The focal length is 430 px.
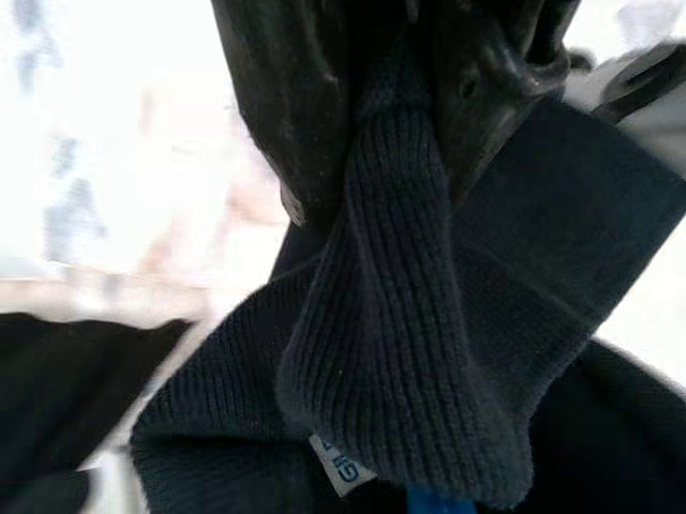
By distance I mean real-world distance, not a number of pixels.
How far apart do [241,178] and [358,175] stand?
0.758m

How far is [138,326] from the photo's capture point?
890 mm

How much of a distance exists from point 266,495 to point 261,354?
25 mm

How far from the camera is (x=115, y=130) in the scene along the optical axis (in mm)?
751

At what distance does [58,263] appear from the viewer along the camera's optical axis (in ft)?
2.756

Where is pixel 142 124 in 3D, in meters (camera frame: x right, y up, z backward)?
(-0.356, 0.243, -0.746)

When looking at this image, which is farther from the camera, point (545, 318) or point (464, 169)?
point (545, 318)

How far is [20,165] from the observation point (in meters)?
0.774

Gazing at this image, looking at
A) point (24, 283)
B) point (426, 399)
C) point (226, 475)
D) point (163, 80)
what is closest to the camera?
point (426, 399)

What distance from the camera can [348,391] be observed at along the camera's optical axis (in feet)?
0.191

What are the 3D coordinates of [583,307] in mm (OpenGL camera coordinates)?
(50, -9, -90)

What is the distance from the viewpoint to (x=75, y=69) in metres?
0.719

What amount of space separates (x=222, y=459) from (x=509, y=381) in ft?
0.176

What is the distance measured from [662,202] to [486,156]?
64 mm

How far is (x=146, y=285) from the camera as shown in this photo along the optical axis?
85.6 centimetres

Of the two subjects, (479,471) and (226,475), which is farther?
(226,475)

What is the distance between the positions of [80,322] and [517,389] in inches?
35.22

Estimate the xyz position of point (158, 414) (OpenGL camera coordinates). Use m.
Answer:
(-0.034, -0.028, -0.078)

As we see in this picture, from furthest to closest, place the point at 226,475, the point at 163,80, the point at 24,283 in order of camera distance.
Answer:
the point at 24,283, the point at 163,80, the point at 226,475

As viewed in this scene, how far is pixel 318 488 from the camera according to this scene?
0.078 m

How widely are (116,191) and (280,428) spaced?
32.93 inches

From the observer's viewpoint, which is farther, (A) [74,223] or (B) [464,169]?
(A) [74,223]

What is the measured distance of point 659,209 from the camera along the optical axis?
0.098 meters
